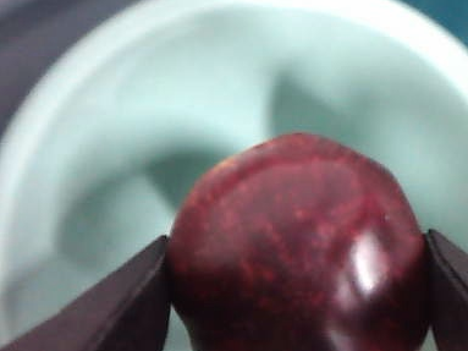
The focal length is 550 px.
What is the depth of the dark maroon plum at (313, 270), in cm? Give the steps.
Actual span ≈ 5.0 cm
Opposite edges: (170, 270), (425, 270)
Apparent span = 425 - 170 = 255 px
Distance from the camera = focal length * actual span / apparent span = 550 * 5.0 / 255 = 10.8 cm
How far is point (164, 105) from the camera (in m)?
0.16
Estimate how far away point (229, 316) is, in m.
0.10
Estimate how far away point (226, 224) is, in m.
0.11
